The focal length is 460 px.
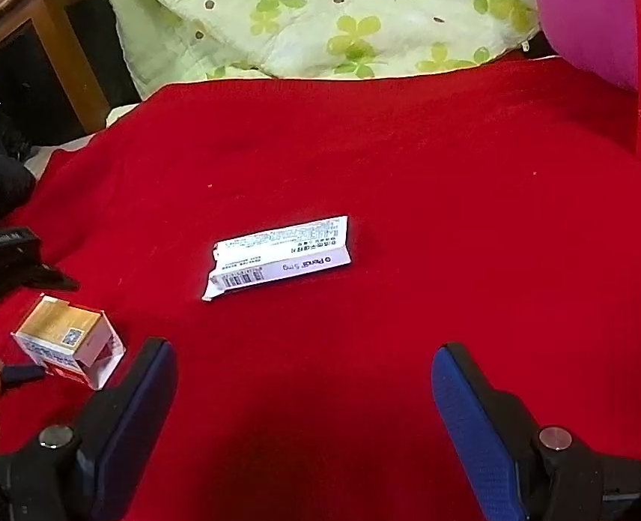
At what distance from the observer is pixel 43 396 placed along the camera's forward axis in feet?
1.05

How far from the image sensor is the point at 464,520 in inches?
6.59

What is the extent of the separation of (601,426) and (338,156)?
367mm

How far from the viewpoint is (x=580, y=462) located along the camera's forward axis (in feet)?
0.24

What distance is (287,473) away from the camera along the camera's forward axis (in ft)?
0.71

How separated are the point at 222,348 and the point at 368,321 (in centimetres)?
10.3

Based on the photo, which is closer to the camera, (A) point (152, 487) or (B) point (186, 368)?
(A) point (152, 487)

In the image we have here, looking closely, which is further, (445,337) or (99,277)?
(99,277)

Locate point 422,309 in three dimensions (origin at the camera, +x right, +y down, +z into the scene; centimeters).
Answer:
(6.1, 3.0, 27.2)

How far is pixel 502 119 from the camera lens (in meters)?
0.42

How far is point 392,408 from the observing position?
0.744ft

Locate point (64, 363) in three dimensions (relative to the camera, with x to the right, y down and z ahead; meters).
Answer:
(-0.192, 0.082, 0.304)

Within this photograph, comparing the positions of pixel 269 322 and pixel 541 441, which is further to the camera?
pixel 269 322

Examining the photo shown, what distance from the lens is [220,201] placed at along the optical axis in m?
0.49

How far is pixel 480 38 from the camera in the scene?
26.29 inches

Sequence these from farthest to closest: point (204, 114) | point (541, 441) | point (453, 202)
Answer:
point (204, 114) → point (453, 202) → point (541, 441)

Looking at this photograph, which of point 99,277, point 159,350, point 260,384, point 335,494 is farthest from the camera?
point 99,277

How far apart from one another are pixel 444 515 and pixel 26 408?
12.82 inches

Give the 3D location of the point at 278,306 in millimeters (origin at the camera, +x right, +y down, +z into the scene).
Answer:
(-29, 32, 321)

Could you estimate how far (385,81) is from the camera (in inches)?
24.81

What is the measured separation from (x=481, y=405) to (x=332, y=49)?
2.416 ft

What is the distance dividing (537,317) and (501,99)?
32.5 cm

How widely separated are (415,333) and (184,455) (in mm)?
150
